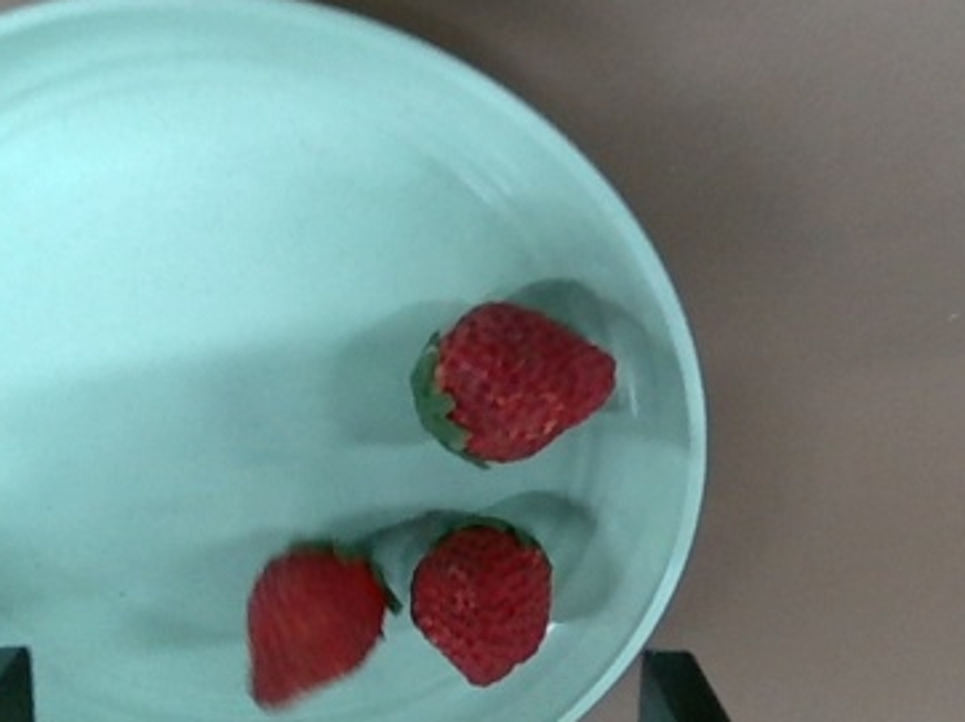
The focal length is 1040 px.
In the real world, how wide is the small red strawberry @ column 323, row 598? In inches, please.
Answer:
Around 1.3 in.
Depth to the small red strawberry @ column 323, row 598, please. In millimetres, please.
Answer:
Around 229 mm.
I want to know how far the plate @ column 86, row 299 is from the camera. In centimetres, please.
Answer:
Around 21.9 cm.
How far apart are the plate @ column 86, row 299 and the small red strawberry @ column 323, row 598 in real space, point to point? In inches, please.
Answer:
Around 3.3 in.
